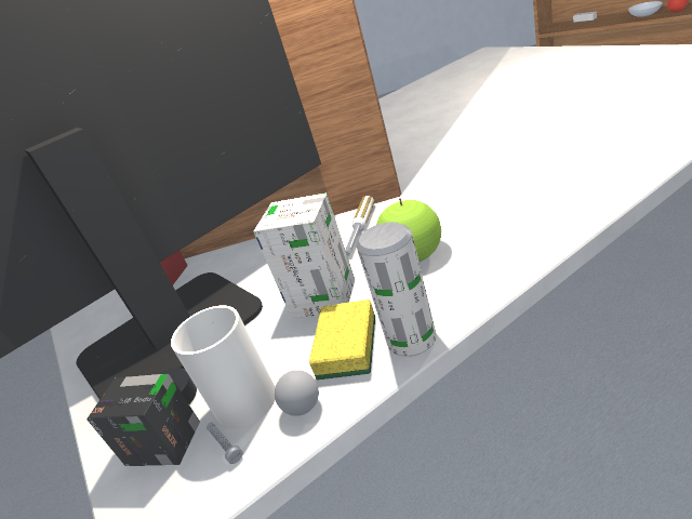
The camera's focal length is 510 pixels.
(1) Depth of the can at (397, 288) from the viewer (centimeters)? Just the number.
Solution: 46.9
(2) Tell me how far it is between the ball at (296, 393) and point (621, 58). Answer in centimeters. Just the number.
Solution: 101.9
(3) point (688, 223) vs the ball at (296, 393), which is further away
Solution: point (688, 223)
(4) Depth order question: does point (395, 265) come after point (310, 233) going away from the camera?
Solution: no
